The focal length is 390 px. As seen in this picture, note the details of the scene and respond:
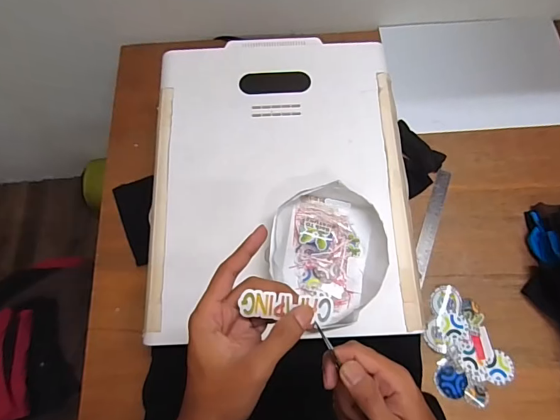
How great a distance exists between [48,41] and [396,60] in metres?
1.591

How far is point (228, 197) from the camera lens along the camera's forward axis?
63.1 cm

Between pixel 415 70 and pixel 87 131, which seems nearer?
pixel 415 70

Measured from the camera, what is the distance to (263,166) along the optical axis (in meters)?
0.644

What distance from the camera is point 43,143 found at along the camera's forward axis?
1.871 meters

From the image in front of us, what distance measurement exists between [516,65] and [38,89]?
187.4cm

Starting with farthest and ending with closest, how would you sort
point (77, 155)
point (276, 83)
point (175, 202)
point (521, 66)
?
point (77, 155)
point (521, 66)
point (276, 83)
point (175, 202)

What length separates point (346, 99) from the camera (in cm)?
65.6

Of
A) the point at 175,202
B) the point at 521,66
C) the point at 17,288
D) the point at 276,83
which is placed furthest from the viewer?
the point at 17,288

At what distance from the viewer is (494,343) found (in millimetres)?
696

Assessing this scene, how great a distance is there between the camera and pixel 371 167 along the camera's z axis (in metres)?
0.620

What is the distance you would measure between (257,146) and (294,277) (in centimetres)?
23.0

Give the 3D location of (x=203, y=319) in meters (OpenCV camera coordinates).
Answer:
(-0.061, 0.088, 0.313)

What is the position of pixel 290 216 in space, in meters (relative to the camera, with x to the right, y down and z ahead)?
(0.016, 0.010, 0.585)

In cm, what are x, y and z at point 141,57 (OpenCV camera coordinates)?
(-32.6, -36.0, 92.0)

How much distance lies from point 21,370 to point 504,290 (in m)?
0.993

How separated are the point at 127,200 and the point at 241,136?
0.303 meters

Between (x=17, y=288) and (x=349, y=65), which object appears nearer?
(x=349, y=65)

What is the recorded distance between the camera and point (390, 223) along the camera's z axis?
23.08 inches

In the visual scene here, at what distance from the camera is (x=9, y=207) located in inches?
66.38

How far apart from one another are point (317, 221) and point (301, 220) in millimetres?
25

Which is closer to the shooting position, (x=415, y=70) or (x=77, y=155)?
(x=415, y=70)

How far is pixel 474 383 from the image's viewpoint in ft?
2.177
